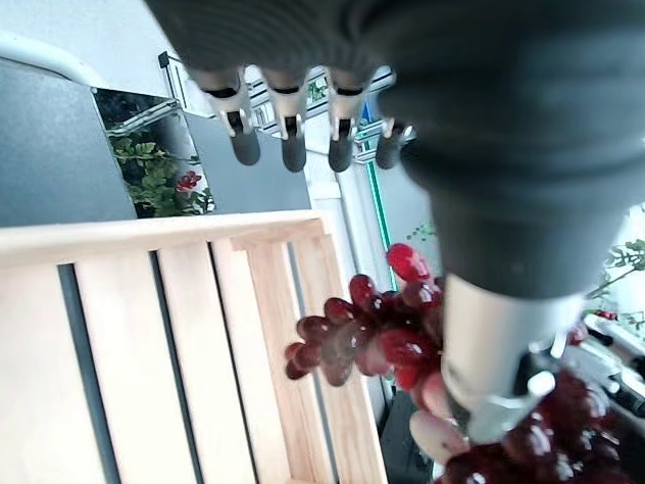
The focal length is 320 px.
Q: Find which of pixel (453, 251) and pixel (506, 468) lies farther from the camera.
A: Pixel (506, 468), by depth.
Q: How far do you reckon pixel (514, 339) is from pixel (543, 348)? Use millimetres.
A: Just about 8 mm.
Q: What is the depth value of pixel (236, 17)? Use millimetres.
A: Its depth is about 69 mm.
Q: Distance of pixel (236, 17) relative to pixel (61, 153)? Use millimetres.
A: Around 300 mm.
